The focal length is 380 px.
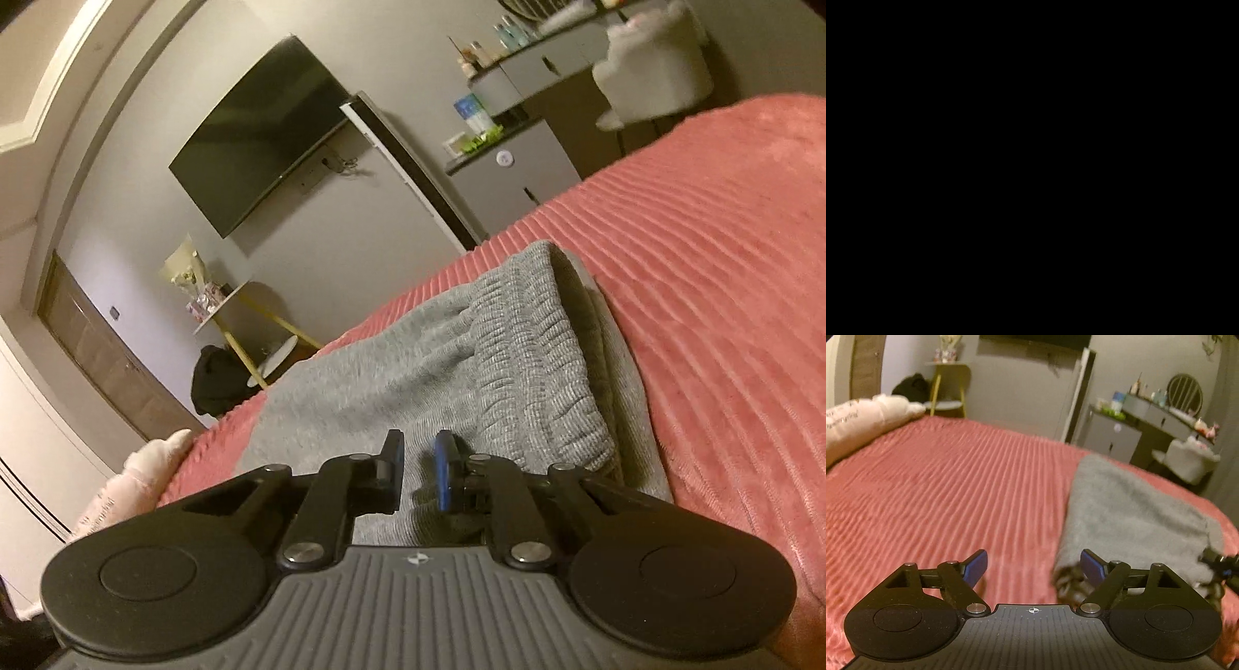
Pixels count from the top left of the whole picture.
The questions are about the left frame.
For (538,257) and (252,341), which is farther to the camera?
(252,341)

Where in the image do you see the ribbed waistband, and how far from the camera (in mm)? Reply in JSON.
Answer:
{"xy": [532, 360], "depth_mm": 141}

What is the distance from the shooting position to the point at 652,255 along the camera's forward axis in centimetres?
23.9

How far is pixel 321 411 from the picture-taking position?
0.26 metres

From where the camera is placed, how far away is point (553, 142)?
3.624 feet

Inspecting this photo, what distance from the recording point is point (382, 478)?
9.7cm

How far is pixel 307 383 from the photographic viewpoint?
0.995ft

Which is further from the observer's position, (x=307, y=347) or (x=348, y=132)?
(x=307, y=347)

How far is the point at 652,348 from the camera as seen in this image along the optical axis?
187 mm

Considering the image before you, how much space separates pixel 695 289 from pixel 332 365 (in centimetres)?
26.1

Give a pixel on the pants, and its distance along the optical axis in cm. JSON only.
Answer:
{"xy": [393, 371], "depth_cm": 21.5}

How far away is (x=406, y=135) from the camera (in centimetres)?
145.4

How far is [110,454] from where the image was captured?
2.24m

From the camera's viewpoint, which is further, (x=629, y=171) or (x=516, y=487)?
(x=629, y=171)

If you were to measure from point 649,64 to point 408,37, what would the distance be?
0.99m

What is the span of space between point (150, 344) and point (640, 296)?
113.78 inches

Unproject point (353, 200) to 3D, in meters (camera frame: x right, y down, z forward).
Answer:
(-0.306, -0.700, 1.714)

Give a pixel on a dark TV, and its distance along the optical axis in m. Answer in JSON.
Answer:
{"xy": [258, 145], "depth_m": 1.503}

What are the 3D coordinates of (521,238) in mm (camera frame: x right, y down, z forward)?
(116, -124, 413)

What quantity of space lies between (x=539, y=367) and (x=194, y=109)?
2149 millimetres
